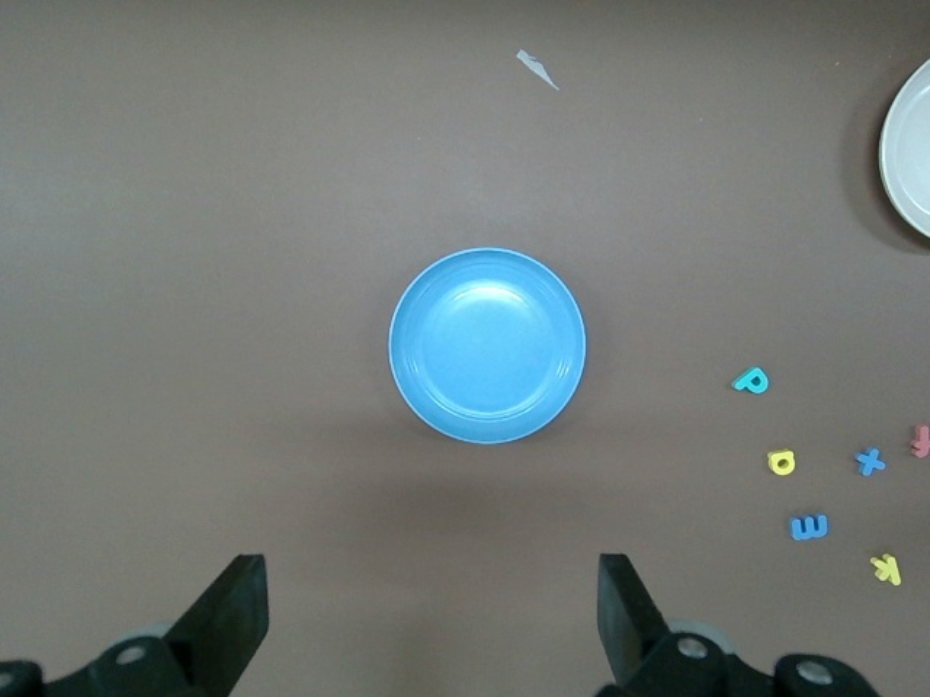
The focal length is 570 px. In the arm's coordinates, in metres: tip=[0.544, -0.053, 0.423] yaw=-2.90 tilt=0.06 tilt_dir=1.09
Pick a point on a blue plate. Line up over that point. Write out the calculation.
Blue plate: pixel (487, 344)
Spot straight below the gripper: (476, 360)
Gap right in the image ≈ 0.011 m
Gap up in the image ≈ 0.016 m
Image right, in the arm's axes = (cos(yaw), sin(yaw)) = (cos(-2.90), sin(-2.90)) = (-0.971, -0.239)
Image up, in the arm's axes = (-sin(yaw), cos(yaw)) = (0.239, -0.971)
Move = gap right × image right + gap up × image up = 0.011 × (-0.971, -0.239) + 0.016 × (0.239, -0.971) = (-0.007, -0.018) m
Target = tip + move = (0.544, -0.053) + (-0.007, -0.018) = (0.537, -0.071) m
Distance to move = √((-0.007)² + (-0.018)²) = 0.019 m
Lined up already (within 0.02 m)? 0.019 < 0.02, so yes
